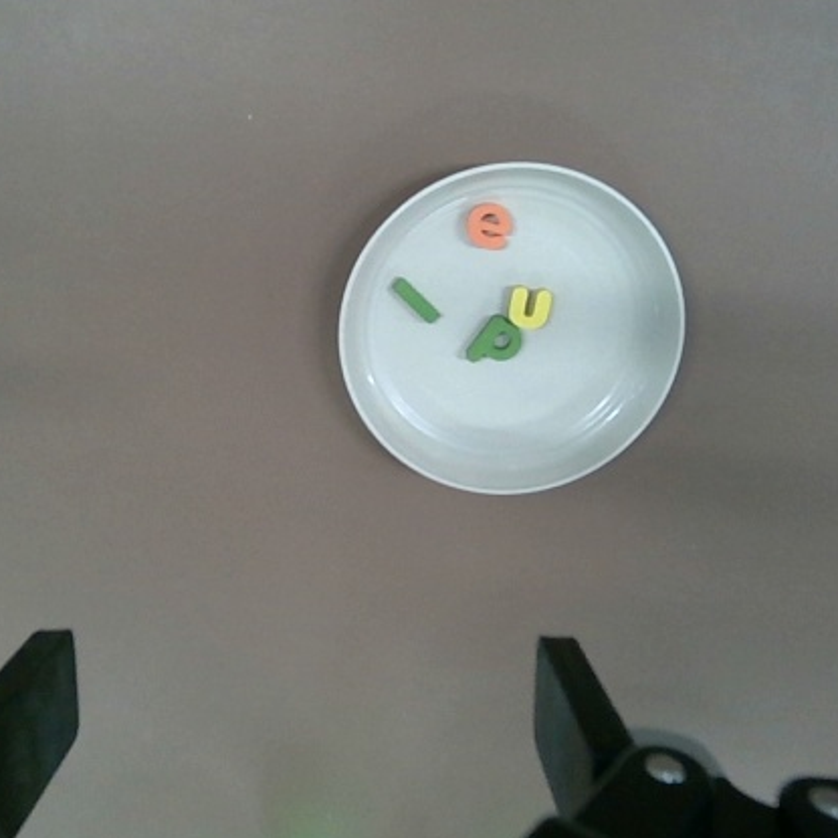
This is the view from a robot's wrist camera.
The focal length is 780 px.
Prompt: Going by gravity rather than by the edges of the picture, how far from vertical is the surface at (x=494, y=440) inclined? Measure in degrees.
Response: 74 deg

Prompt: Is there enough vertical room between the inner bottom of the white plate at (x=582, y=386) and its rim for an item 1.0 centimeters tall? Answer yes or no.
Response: Yes

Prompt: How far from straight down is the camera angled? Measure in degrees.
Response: 22 deg

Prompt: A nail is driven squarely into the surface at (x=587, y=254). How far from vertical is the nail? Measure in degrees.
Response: 9 deg

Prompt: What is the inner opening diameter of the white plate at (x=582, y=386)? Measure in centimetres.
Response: 18.9 centimeters

